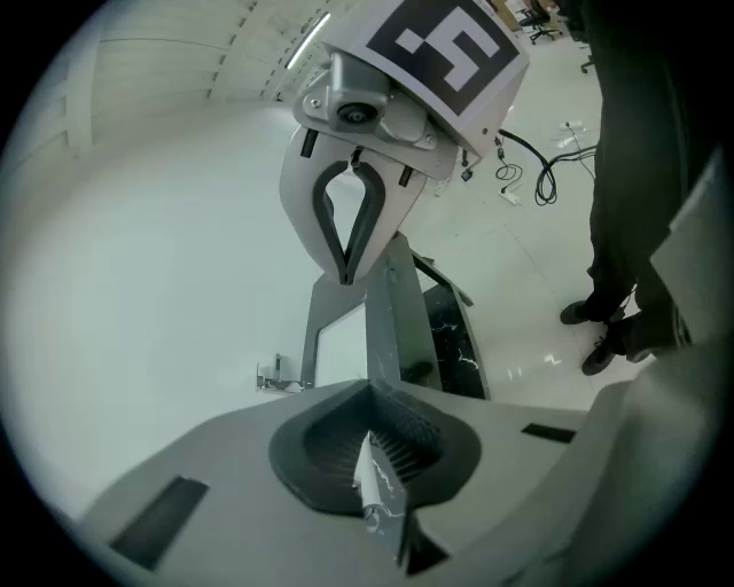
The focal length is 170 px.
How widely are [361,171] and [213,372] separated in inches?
32.79

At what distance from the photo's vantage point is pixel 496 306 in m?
1.181

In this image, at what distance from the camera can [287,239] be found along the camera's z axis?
107.8 centimetres

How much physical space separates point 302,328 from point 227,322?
361 millimetres

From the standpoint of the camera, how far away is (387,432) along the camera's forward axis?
85 millimetres

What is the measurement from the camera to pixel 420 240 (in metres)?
1.983

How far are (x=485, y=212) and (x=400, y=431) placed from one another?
6.734 feet

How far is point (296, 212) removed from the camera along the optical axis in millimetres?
105

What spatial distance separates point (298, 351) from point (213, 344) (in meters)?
0.384

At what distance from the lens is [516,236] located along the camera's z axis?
121.0 cm

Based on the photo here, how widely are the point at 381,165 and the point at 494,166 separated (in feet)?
8.239

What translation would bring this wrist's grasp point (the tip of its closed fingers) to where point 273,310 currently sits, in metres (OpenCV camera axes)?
(-0.487, 0.033, 0.698)

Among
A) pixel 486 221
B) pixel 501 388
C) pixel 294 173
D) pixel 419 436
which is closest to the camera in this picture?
pixel 419 436

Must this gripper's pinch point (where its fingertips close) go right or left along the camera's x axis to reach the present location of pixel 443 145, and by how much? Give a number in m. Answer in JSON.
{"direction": "right", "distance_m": 0.041}

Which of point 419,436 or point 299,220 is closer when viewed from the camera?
point 419,436

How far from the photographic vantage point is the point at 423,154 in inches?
3.54

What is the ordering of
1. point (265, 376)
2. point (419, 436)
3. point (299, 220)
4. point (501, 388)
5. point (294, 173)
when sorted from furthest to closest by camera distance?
point (501, 388) > point (265, 376) > point (299, 220) > point (294, 173) > point (419, 436)

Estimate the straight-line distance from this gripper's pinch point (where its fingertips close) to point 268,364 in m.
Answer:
0.770

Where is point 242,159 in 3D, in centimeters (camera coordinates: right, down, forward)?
(-114.8, -121.8, 113.7)

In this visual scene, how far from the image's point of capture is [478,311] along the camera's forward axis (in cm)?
126.6

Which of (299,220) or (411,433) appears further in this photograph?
(299,220)

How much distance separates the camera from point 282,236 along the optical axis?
1.061 m

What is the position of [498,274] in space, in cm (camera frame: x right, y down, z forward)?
(108.4, -15.5, 124.7)

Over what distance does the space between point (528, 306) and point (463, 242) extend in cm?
85.6

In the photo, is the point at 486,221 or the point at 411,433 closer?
the point at 411,433

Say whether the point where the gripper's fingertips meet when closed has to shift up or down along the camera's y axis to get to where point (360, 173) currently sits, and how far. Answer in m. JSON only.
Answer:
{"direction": "up", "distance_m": 0.131}

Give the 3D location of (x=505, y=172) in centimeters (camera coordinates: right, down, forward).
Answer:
(153.3, -135.6, 140.4)
